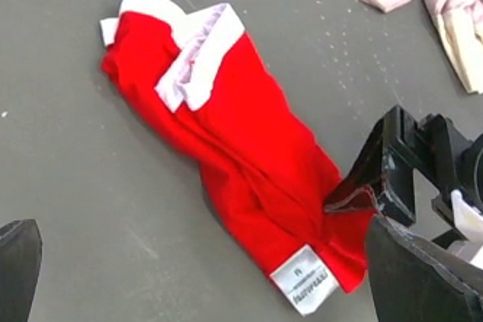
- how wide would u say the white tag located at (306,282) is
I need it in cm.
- 3.2cm.
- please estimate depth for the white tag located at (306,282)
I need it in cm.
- 36.5cm.
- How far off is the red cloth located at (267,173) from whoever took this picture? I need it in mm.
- 373mm.
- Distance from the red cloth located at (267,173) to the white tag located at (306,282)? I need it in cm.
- 7.4cm.
